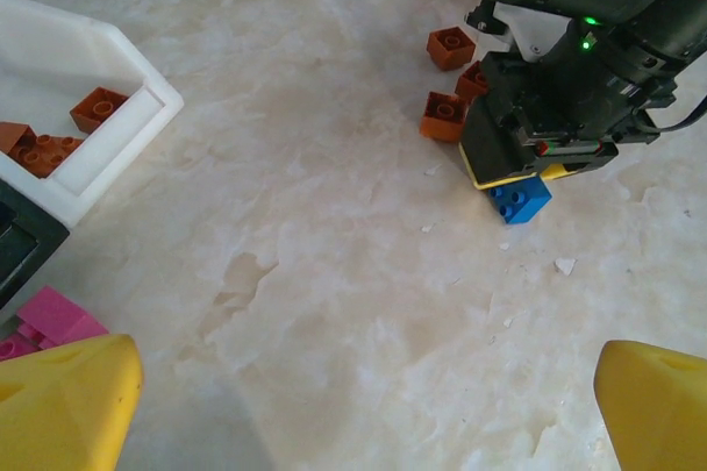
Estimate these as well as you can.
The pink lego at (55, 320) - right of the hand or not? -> No.
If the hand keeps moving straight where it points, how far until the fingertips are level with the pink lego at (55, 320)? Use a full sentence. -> Counting only the direction the gripper points, the pink lego at (55, 320) is ahead of the jaw tips by 4 in.
